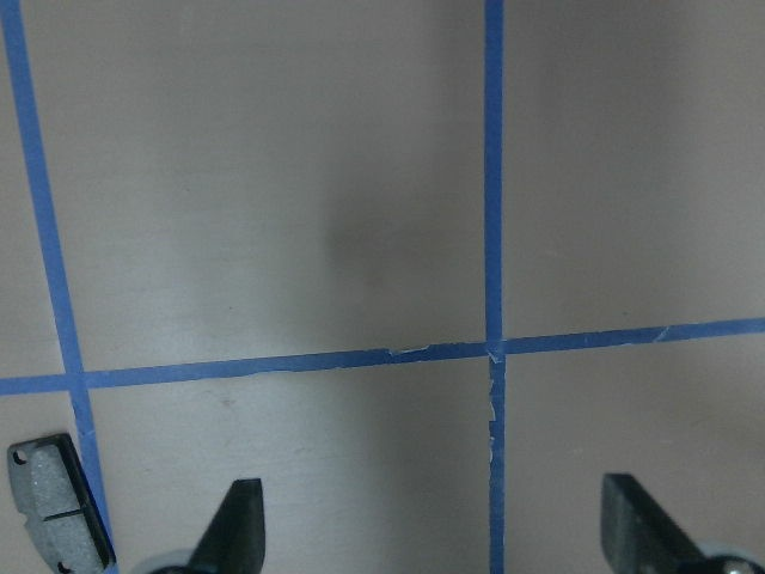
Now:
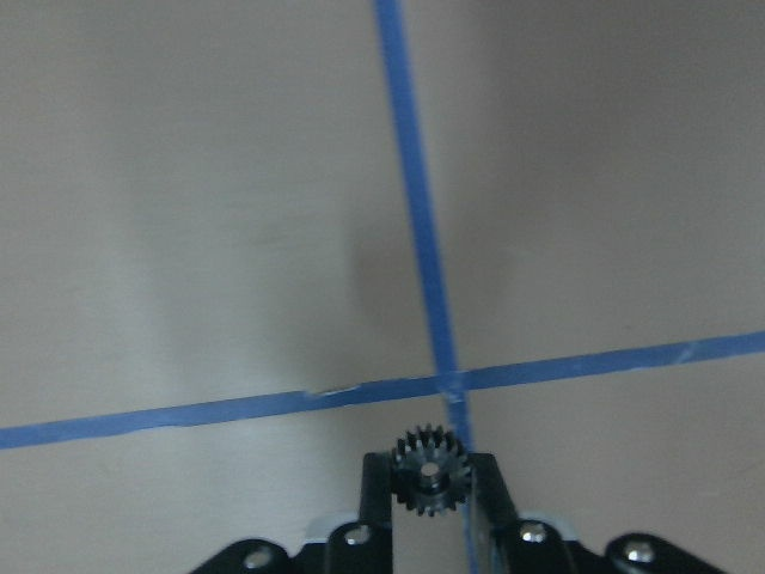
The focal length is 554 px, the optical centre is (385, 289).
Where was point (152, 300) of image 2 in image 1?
[283, 272]
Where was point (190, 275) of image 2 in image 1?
[314, 255]
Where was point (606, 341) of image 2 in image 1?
[608, 323]
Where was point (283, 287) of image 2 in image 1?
[382, 269]
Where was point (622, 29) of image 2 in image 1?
[635, 105]
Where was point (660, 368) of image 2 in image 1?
[643, 345]
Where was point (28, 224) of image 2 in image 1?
[196, 208]
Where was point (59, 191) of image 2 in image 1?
[224, 185]
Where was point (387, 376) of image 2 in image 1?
[451, 340]
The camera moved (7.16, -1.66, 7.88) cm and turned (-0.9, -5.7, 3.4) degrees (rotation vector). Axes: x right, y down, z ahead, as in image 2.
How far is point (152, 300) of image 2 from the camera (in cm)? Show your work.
Same point in image 1: (283, 272)
Lens distortion: small
With the camera's turn undone = (283, 272) rotated by (0.9, 5.7, -3.4) degrees = (338, 268)
Parallax in x = 338 - 152 = 186 px
Pixels from centre = 338 - 385 = -47 px
Depth = (focal length × move right - pixels from centre × move ahead) / parallax = (554 × 7.16 - (-47) × 7.88) / 186 = (3966.64 - (-370.36)) / 186 = 4337 / 186 = 23.3 cm
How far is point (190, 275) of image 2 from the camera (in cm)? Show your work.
Same point in image 1: (314, 255)
Lens distortion: small
With the camera's turn undone = (314, 255) rotated by (0.9, 5.7, -3.4) degrees = (367, 249)
Parallax in x = 367 - 190 = 177 px
Pixels from centre = 367 - 385 = -18 px
Depth = (focal length × move right - pixels from centre × move ahead) / parallax = (554 × 7.16 - (-18) × 7.88) / 177 = (3966.64 - (-141.84)) / 177 = 4108.48 / 177 = 23.2 cm
